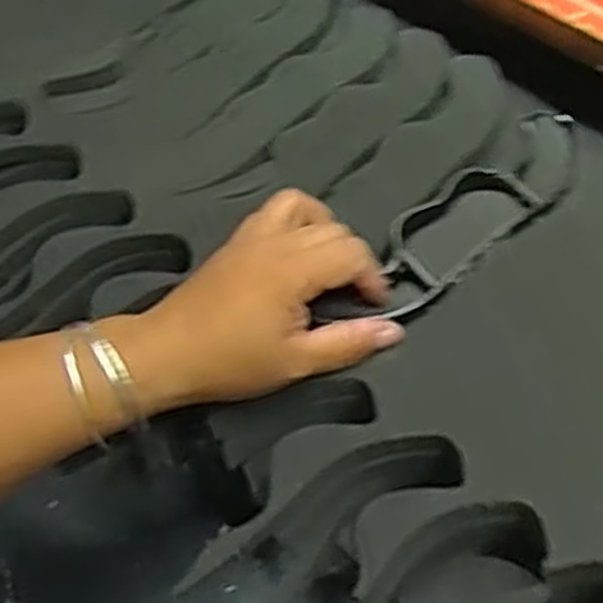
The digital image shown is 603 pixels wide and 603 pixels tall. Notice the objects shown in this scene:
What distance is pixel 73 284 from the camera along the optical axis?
55.1 cm

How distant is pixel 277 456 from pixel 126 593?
0.403 ft

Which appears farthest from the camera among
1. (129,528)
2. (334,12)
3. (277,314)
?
(334,12)

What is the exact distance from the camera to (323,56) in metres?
0.606

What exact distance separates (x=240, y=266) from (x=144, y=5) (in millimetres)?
279

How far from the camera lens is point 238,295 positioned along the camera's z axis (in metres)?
0.451

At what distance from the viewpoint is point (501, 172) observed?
54.5cm

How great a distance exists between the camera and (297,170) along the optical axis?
0.562m

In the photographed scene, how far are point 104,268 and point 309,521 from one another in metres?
0.193

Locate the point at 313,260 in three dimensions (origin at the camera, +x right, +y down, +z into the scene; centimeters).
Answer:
(0.7, -2.1, 46.3)

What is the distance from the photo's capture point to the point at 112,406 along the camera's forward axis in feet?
1.494

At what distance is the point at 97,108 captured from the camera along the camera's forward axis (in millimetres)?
620

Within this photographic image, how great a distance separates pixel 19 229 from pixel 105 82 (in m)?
0.117

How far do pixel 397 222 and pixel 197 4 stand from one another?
246 mm

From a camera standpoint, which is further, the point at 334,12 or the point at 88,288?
the point at 334,12

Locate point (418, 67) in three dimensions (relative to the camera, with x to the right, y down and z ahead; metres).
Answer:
(0.075, -0.152, 0.580)

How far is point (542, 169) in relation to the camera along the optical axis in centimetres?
52.9

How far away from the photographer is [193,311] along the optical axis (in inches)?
18.04

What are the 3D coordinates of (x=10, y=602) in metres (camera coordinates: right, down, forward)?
(-0.143, 0.151, 0.520)

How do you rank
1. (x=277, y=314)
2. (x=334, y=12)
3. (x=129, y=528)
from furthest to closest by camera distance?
1. (x=334, y=12)
2. (x=129, y=528)
3. (x=277, y=314)

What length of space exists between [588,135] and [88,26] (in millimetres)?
351

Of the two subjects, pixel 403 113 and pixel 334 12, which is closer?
pixel 403 113
